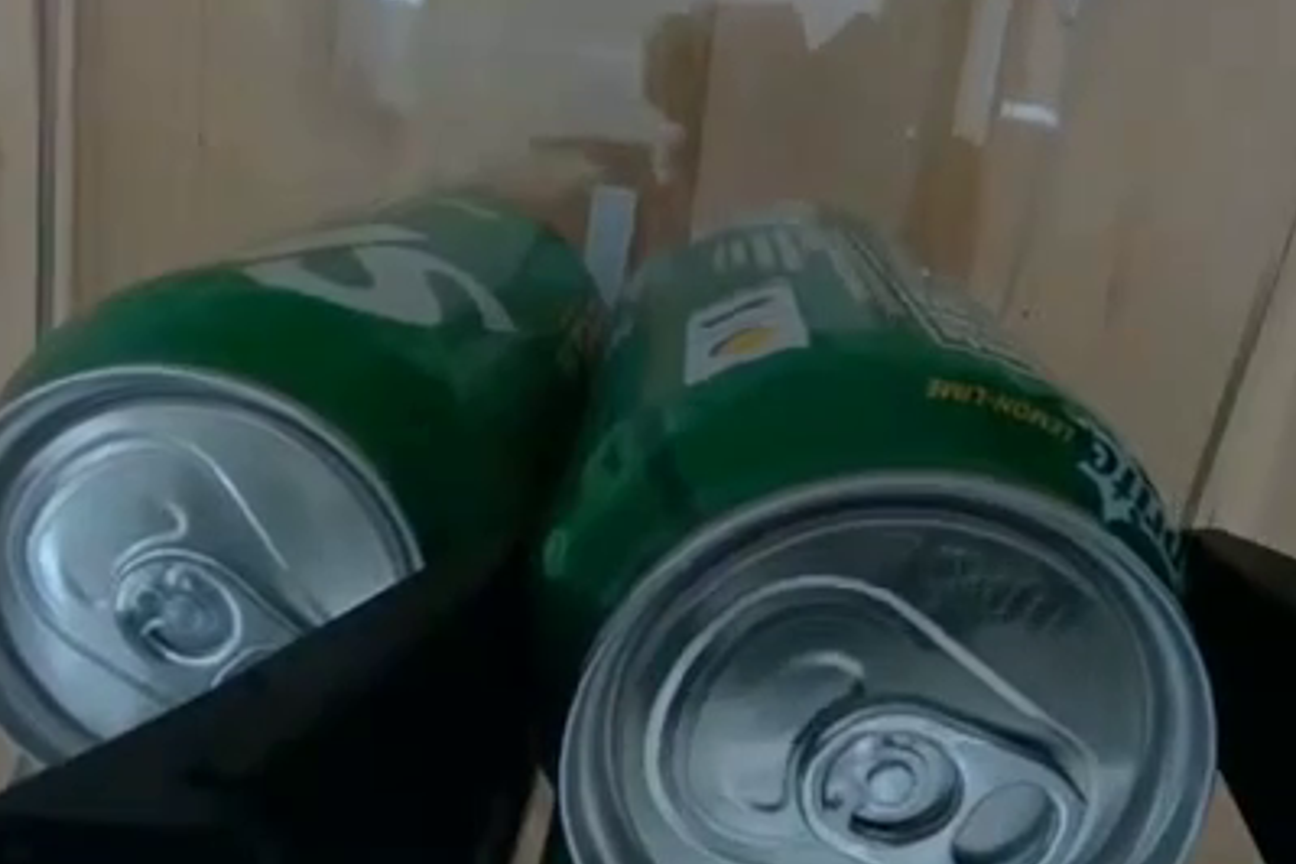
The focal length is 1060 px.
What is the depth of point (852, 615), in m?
0.083
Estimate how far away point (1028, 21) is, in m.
0.215
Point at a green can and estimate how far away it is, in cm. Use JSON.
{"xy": [888, 755], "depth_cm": 8.6}
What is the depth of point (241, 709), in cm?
6.8
